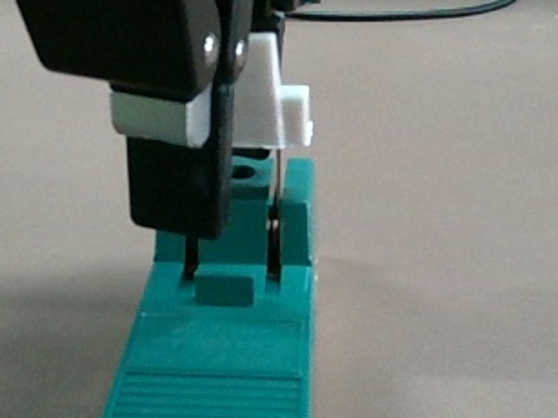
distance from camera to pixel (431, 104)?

372 mm.

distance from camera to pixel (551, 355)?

200 mm.

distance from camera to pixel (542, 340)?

206 mm.

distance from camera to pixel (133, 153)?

152 mm.

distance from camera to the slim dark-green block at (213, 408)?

144 mm.

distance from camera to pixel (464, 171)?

303 mm.

